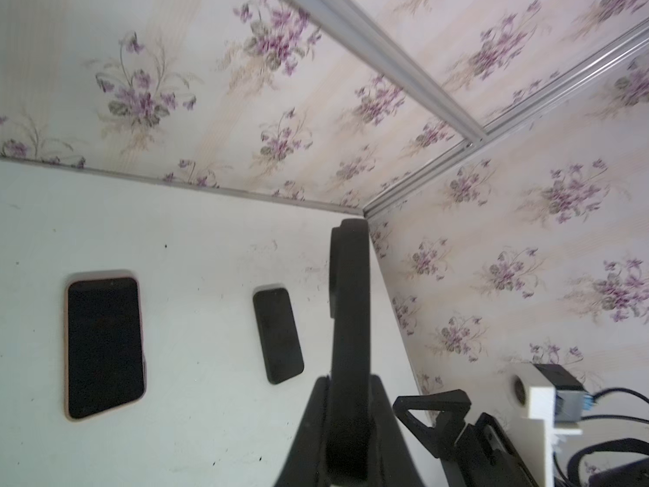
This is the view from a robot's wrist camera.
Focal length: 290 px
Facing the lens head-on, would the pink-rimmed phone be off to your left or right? Right.
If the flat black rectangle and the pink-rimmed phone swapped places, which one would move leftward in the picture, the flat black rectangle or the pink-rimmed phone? The flat black rectangle.
